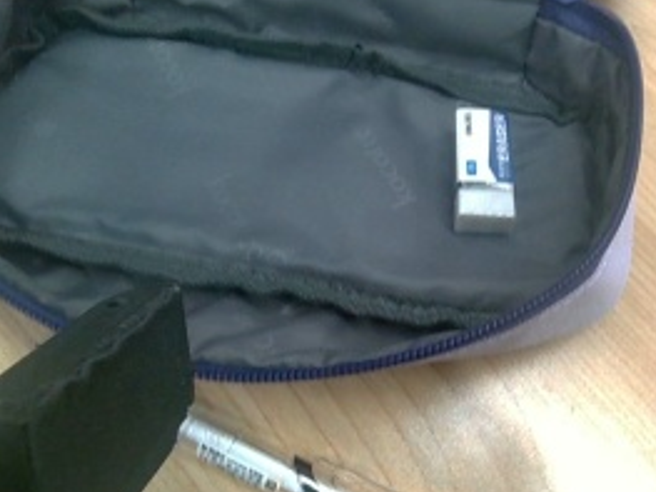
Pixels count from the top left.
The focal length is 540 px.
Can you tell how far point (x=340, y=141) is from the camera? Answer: Depth: 18.4 centimetres.
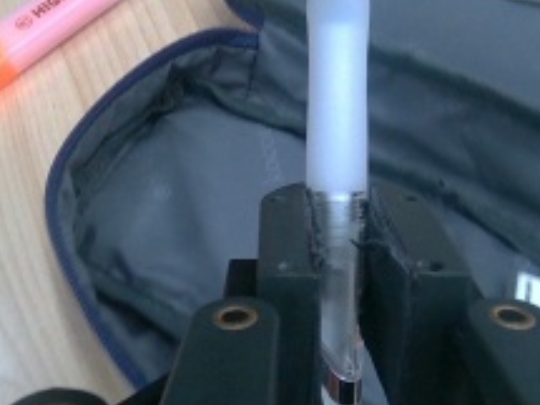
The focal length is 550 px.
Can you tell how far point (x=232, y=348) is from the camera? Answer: Depth: 6.5 centimetres.
